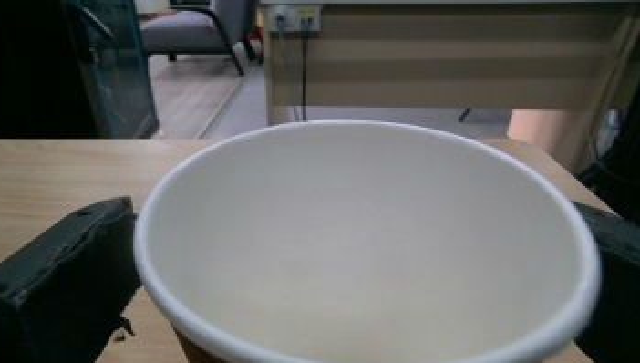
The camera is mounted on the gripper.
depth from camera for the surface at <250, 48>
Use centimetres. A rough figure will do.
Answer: That's 345 cm.
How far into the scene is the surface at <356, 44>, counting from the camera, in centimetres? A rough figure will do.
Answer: 135 cm.
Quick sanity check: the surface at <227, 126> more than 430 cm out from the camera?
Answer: Nope.
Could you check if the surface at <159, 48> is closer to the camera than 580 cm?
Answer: Yep.
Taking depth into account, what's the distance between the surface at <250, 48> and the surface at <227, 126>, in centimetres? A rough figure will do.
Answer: It comes to 157 cm.
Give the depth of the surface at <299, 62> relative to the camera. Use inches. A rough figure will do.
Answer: 54 in or so.
